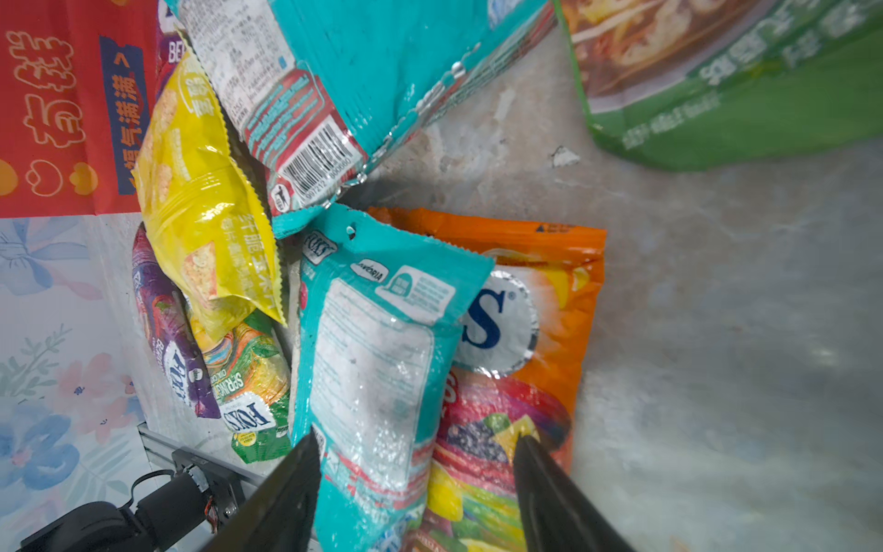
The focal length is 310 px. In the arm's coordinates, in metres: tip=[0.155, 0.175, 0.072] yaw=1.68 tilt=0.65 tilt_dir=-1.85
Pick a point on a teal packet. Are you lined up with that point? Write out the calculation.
Teal packet: at (391, 286)
Spot straight below the gripper: (431, 433)
Offset right in the picture ~ -0.020 m
Offset up in the picture ~ 0.042 m
Picture right, in the arm's axes = (cos(yaw), sin(yaw)) = (cos(1.68), sin(1.68)) = (-0.109, 0.994)
Picture up, in the arm's axes = (-sin(yaw), cos(yaw)) = (-0.994, -0.109)
Move = offset right * picture right + offset up * picture up = -0.020 * (-0.109, 0.994) + 0.042 * (-0.994, -0.109) = (-0.040, -0.024) m
New position = tip + move = (0.155, 0.175) + (-0.040, -0.024) = (0.115, 0.151) m
Distance to move = sqrt((-0.040)**2 + (-0.024)**2) = 0.047 m
Lined up (within 0.02 m)? 0.047 >= 0.02, so no
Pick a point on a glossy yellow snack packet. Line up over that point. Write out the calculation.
Glossy yellow snack packet: at (207, 223)
Spot straight below the gripper: (431, 433)
Offset right in the picture ~ -0.123 m
Offset up in the picture ~ 0.061 m
Picture right, in the arm's axes = (cos(yaw), sin(yaw)) = (cos(1.68), sin(1.68)) = (-0.109, 0.994)
Picture up, in the arm's axes = (-sin(yaw), cos(yaw)) = (-0.994, -0.109)
Move = offset right * picture right + offset up * picture up = -0.123 * (-0.109, 0.994) + 0.061 * (-0.994, -0.109) = (-0.047, -0.129) m
New position = tip + move = (0.155, 0.175) + (-0.047, -0.129) = (0.108, 0.046) m
Distance to move = sqrt((-0.047)**2 + (-0.129)**2) = 0.137 m
Lined up already (within 0.02 m)? 0.137 >= 0.02, so no
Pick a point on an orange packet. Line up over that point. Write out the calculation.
Orange packet: at (516, 372)
Spot straight below the gripper: (431, 433)
Offset right in the picture ~ 0.020 m
Offset up in the picture ~ 0.016 m
Picture right, in the arm's axes = (cos(yaw), sin(yaw)) = (cos(1.68), sin(1.68)) = (-0.109, 0.994)
Picture up, in the arm's axes = (-sin(yaw), cos(yaw)) = (-0.994, -0.109)
Move = offset right * picture right + offset up * picture up = 0.020 * (-0.109, 0.994) + 0.016 * (-0.994, -0.109) = (-0.018, 0.018) m
New position = tip + move = (0.155, 0.175) + (-0.018, 0.018) = (0.137, 0.193) m
Distance to move = sqrt((-0.018)**2 + 0.018**2) = 0.025 m
Lined up already (within 0.02 m)? 0.025 >= 0.02, so no
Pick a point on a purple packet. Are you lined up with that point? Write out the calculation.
Purple packet: at (157, 294)
Spot straight below the gripper: (431, 433)
Offset right in the picture ~ -0.288 m
Offset up in the picture ~ -0.005 m, after correcting for the viewing angle (in raw pixels, the point is above the landing spot)
Picture right, in the arm's axes = (cos(yaw), sin(yaw)) = (cos(1.68), sin(1.68)) = (-0.109, 0.994)
Picture up, in the arm's axes = (-sin(yaw), cos(yaw)) = (-0.994, -0.109)
Move = offset right * picture right + offset up * picture up = -0.288 * (-0.109, 0.994) + (-0.005) * (-0.994, -0.109) = (0.036, -0.286) m
New position = tip + move = (0.155, 0.175) + (0.036, -0.286) = (0.191, -0.111) m
Distance to move = sqrt(0.036**2 + (-0.286)**2) = 0.288 m
Lined up (within 0.02 m)? 0.288 >= 0.02, so no
